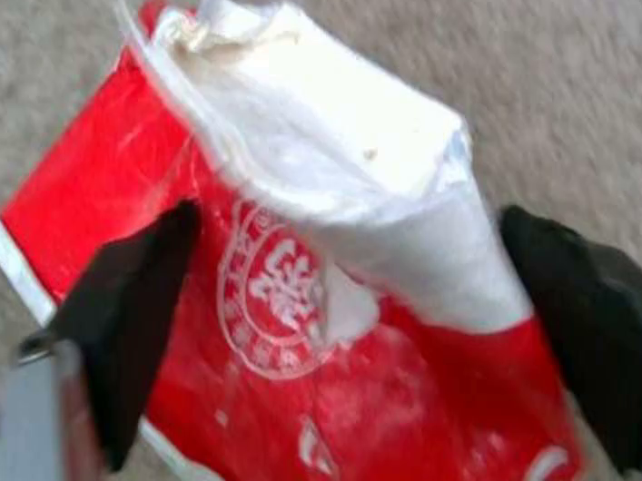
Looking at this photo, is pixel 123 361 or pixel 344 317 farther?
pixel 344 317

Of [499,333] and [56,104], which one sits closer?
[499,333]

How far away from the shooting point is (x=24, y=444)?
64 mm

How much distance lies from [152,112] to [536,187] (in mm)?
120

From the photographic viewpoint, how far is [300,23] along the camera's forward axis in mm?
143

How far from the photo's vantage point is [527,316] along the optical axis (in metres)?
0.11

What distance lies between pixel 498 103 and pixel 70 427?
12.6 cm

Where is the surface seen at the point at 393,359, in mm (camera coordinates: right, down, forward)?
(20, 24, 121)

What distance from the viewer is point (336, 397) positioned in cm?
12.1

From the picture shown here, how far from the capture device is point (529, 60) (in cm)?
13.6

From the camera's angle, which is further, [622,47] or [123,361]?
[622,47]

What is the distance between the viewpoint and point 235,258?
0.13m

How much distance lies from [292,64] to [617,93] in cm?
9.8

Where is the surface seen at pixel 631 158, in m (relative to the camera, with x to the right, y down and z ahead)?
(0.089, -0.018, 0.127)

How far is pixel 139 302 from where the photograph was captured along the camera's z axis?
9.1 cm

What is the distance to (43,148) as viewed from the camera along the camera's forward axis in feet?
0.48
